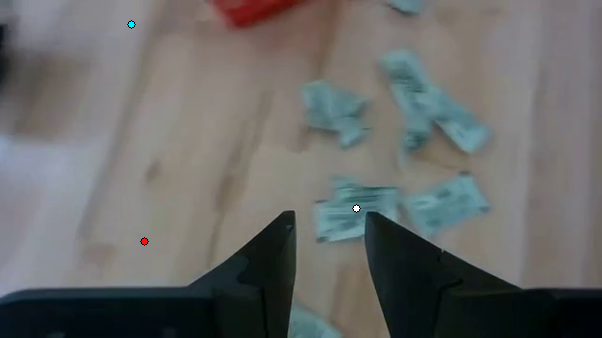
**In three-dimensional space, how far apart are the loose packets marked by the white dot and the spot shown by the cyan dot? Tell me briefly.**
The distance is about 28 centimetres.

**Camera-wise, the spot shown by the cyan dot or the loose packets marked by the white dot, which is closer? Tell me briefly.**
The loose packets marked by the white dot, I think.

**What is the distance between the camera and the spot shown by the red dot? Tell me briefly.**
I'd say 25 centimetres.

